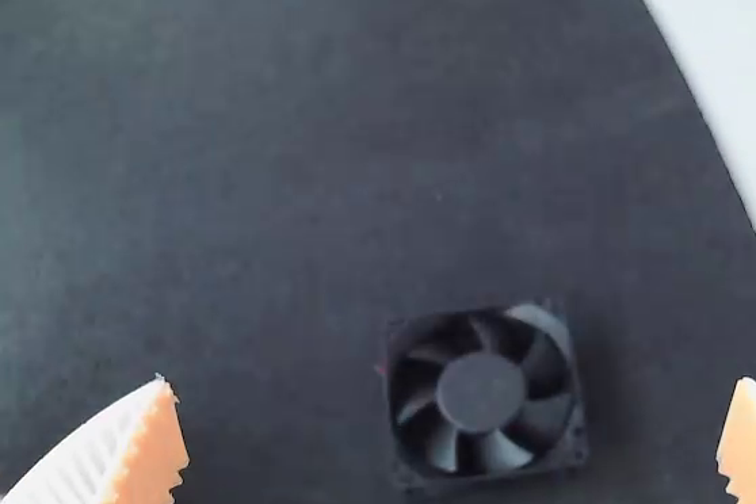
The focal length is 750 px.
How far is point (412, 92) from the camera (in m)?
0.502
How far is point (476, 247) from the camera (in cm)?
43.5
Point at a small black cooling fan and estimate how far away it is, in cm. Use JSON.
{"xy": [480, 380], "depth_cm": 36.2}
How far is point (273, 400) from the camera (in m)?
0.397
